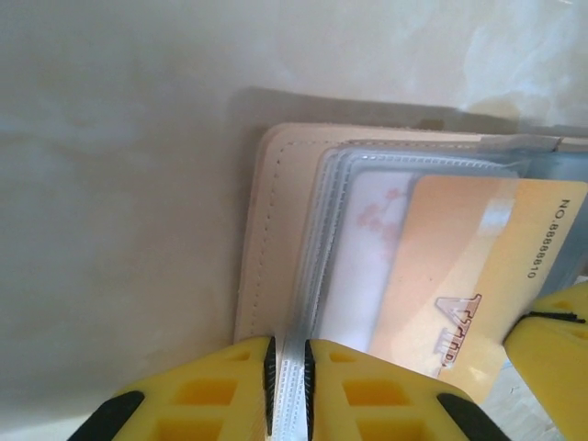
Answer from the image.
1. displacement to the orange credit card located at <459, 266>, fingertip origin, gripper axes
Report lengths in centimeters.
It's 4.5 centimetres to the right, 1.9 centimetres up and 1.3 centimetres forward.
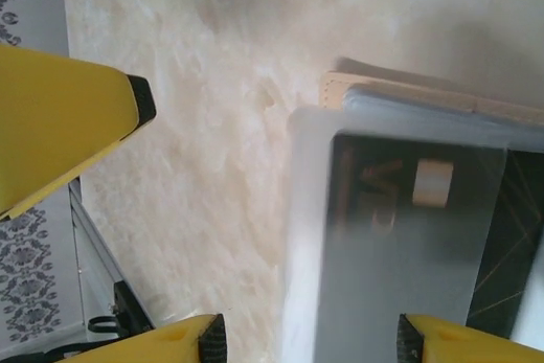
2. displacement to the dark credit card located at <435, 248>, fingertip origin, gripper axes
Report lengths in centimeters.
It's 3.7 centimetres to the right, 0.1 centimetres up and 3.2 centimetres forward.
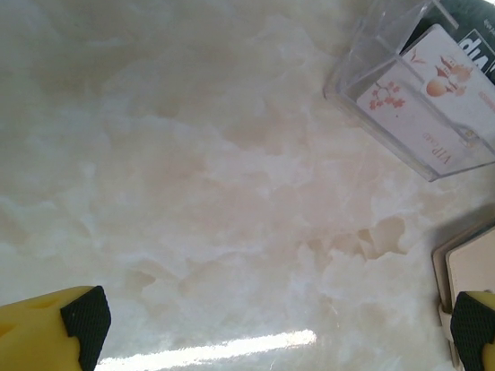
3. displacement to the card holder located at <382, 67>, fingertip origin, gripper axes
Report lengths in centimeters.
It's 5.3 centimetres to the right, 4.3 centimetres up and 12.1 centimetres forward.
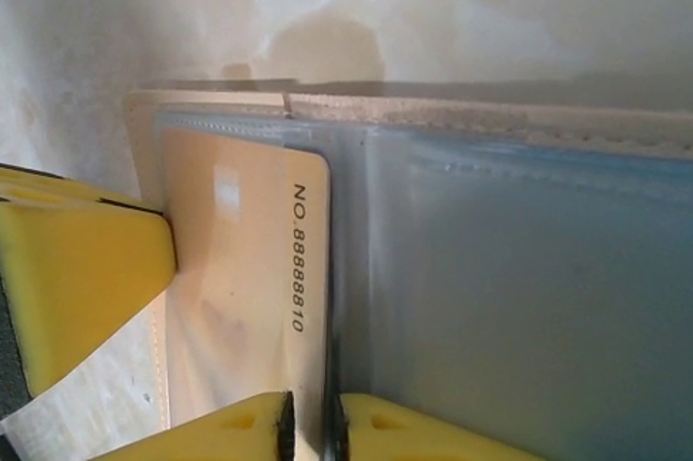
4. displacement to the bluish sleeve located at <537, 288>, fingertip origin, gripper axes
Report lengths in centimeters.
It's 2.6 centimetres to the right, 3.5 centimetres up and 1.3 centimetres back.
